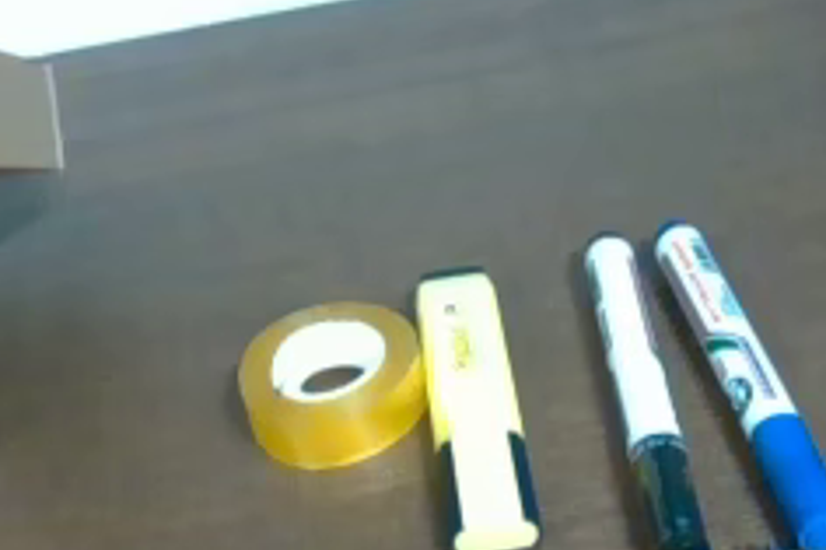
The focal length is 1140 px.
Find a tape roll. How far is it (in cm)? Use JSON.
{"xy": [330, 362], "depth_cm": 34.8}
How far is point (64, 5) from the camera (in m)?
0.563
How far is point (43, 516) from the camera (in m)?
0.331
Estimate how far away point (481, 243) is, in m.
0.407
